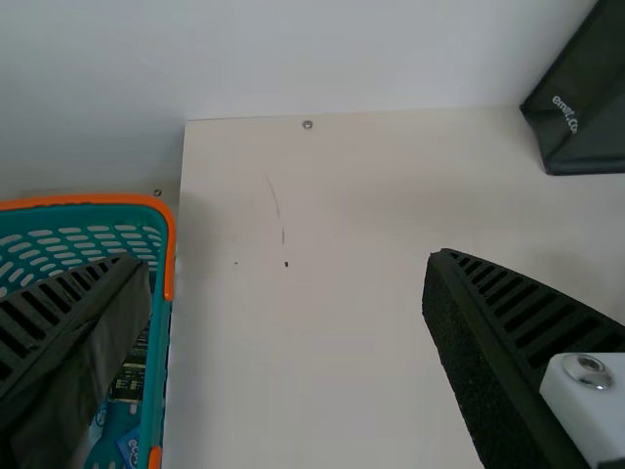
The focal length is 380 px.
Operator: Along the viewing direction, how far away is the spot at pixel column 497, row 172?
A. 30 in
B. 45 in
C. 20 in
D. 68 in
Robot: C
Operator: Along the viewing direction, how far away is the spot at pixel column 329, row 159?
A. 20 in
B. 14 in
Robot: A
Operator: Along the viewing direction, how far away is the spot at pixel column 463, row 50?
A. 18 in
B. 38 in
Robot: A
